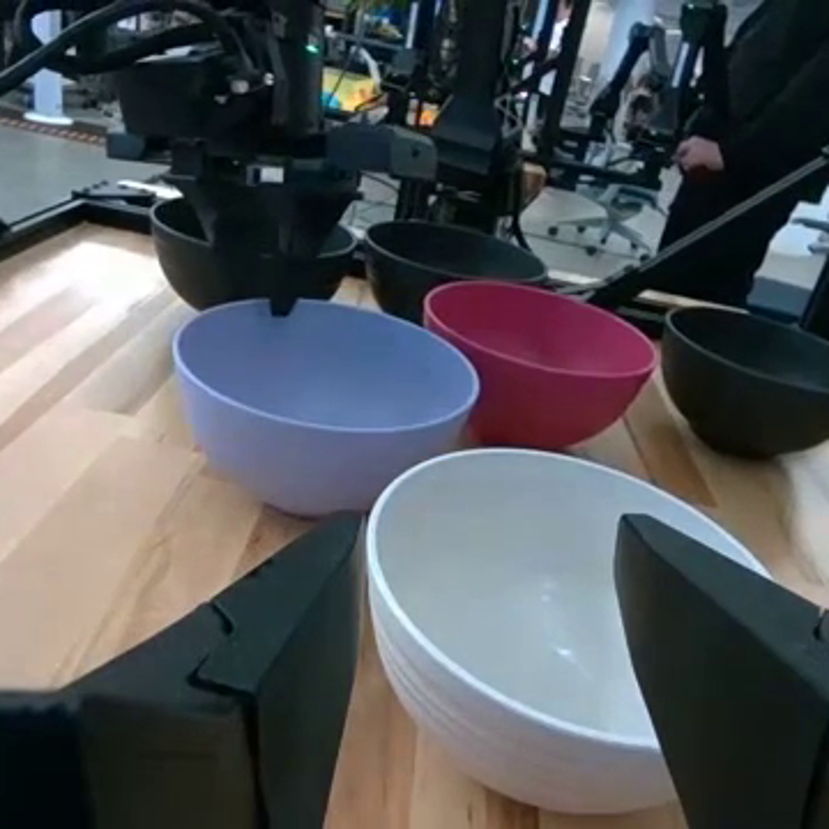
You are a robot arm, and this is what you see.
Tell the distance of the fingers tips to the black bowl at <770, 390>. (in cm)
The fingertips are 42cm from the black bowl at <770, 390>.
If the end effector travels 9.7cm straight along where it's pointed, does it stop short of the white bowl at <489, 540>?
yes
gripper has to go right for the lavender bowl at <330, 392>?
no
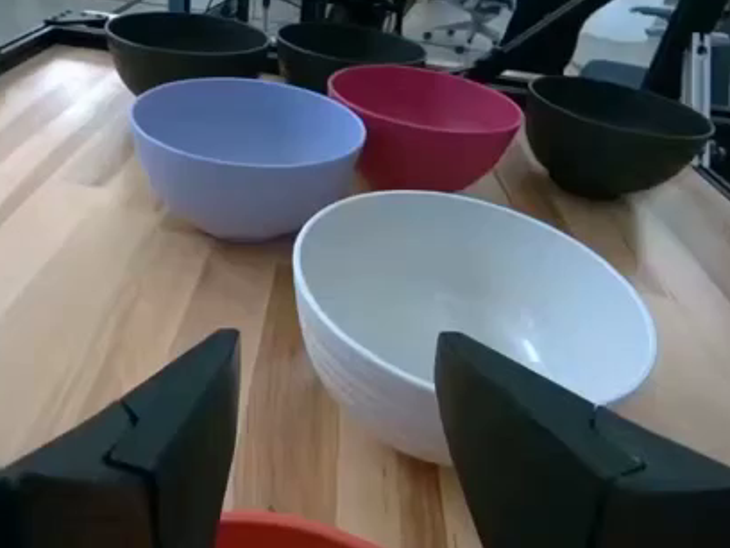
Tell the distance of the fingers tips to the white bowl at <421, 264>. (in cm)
The fingertips are 22cm from the white bowl at <421, 264>.
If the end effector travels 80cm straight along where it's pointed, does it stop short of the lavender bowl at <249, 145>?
no
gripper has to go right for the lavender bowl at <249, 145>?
no
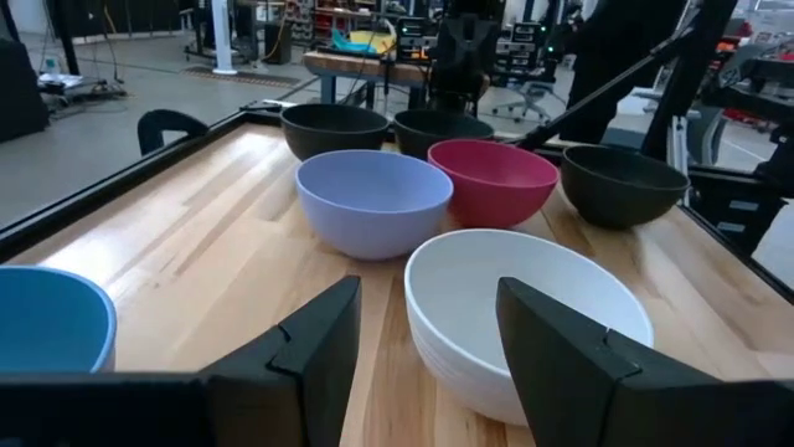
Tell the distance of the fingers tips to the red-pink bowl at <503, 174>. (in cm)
The fingertips are 45cm from the red-pink bowl at <503, 174>.
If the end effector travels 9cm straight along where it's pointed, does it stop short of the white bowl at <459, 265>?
yes
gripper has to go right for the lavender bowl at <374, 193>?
no
